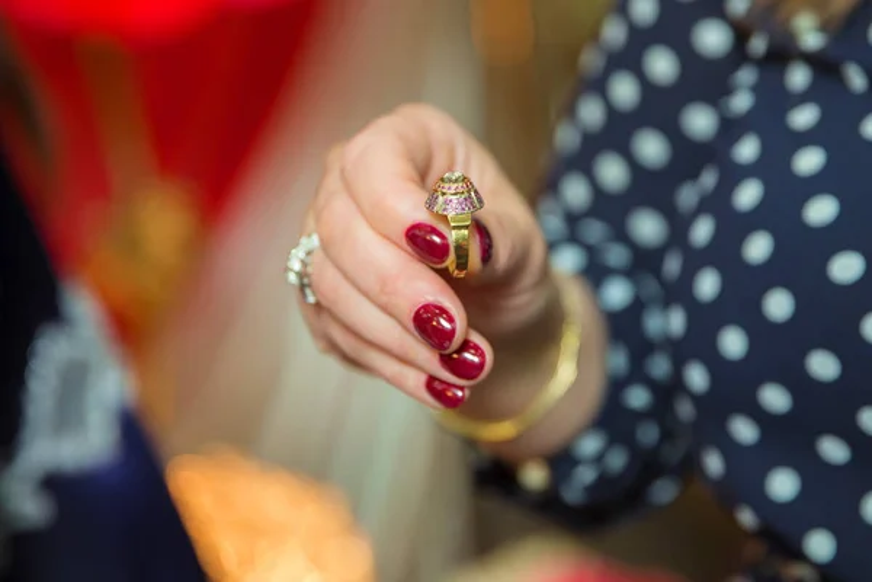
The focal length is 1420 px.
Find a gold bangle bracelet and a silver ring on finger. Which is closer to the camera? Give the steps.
Gold bangle bracelet: at (544, 396), depth ≈ 51.6 cm
Silver ring on finger: at (303, 266), depth ≈ 44.9 cm
Comparison: 44.9 < 51.6
Closer: silver ring on finger
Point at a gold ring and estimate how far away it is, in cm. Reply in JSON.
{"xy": [458, 214], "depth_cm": 38.1}
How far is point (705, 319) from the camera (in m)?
0.493
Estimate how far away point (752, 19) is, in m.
0.507
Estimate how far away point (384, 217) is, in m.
0.418
